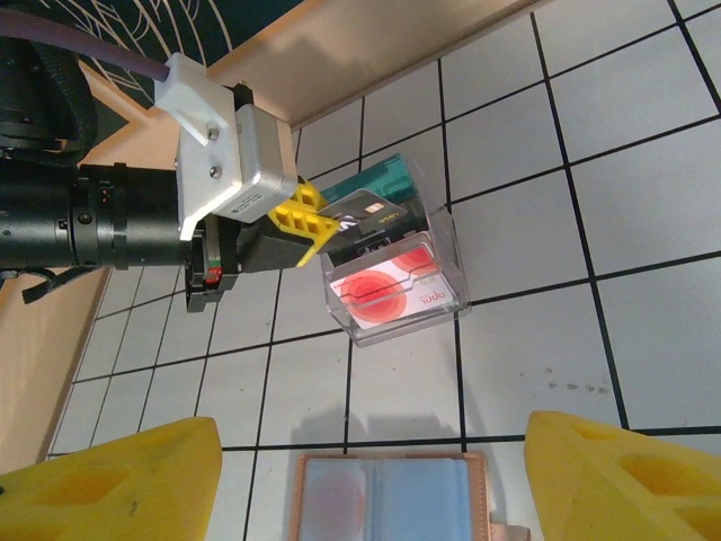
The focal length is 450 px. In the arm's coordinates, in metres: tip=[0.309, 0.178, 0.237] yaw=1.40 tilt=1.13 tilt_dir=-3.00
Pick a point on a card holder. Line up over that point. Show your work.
Card holder: at (389, 496)
Spot straight below the gripper: (588, 512)
Error right in the picture ≈ -0.126 m
Error up in the picture ≈ 0.017 m
Picture right, in the arm's axes = (cos(yaw), sin(yaw)) = (cos(1.40), sin(1.40)) = (0.170, 0.985)
Picture up, in the arm's axes = (-sin(yaw), cos(yaw)) = (-0.985, 0.170)
Move = error right * picture right + error up * picture up = -0.126 * (0.170, 0.985) + 0.017 * (-0.985, 0.170) = (-0.038, -0.121) m
Goal = tip + move = (0.309, 0.178) + (-0.038, -0.121) = (0.271, 0.057) m
Distance to move = sqrt((-0.038)^2 + (-0.121)^2) = 0.127 m
Lined up before moving (within 0.02 m)? 0.127 >= 0.02, so no
